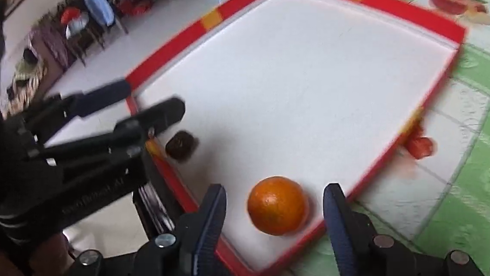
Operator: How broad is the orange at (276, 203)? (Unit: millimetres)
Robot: Just about 33 mm.
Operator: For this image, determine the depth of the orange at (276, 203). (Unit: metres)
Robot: The camera is 0.139 m from the orange at (276, 203).
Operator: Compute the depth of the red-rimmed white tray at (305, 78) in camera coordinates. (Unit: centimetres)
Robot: It's roughly 22.7 cm from the lens.
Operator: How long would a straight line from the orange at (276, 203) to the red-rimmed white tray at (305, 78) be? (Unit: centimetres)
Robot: ~12.3 cm
